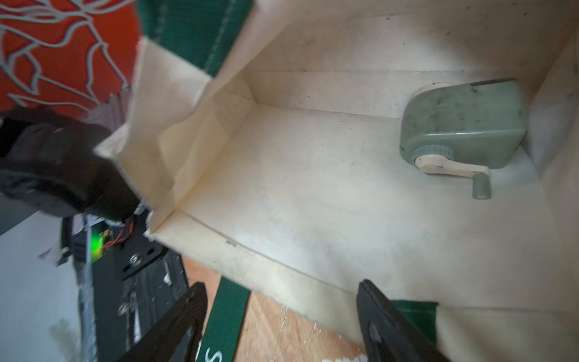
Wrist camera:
- measured depth of the single grey-green sharpener at <464, 126>: 15 cm
- the spot at <280, 333> vs the spot at <452, 68> nearer: the spot at <452, 68>
- foreground pick, the spot at <174, 85> vs the spot at <46, 77>: the spot at <174, 85>
- camera range to the spot at <304, 150>: 25 cm
- depth reading for the spot at <169, 314>: 7 cm
- the spot at <66, 28> depth estimate: 39 cm
- d(the spot at <174, 85>, the single grey-green sharpener at <464, 126>): 20 cm
- Euclidean distance the spot at <452, 68> to the spot at <46, 77>: 70 cm
